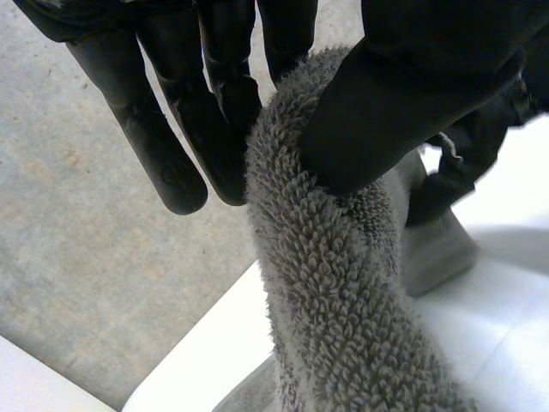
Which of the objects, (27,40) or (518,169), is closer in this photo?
(518,169)

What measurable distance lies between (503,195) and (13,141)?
764 mm

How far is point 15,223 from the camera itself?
0.610 meters

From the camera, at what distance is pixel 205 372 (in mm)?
542

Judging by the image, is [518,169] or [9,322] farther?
[9,322]

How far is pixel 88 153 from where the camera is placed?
637 millimetres

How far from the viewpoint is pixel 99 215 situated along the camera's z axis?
654mm

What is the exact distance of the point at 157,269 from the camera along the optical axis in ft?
2.290

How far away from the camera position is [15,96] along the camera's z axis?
592 millimetres

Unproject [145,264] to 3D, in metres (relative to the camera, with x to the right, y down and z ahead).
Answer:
(-0.267, 0.115, 0.690)

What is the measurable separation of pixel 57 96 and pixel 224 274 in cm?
47.2

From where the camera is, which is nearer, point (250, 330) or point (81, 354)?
point (250, 330)

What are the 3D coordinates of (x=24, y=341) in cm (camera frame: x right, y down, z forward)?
(-47.6, 25.1, 63.3)

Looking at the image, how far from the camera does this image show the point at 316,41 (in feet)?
2.500

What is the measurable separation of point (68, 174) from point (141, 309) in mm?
302

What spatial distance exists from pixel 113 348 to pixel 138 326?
6.3 cm

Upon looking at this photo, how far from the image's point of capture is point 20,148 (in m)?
0.601
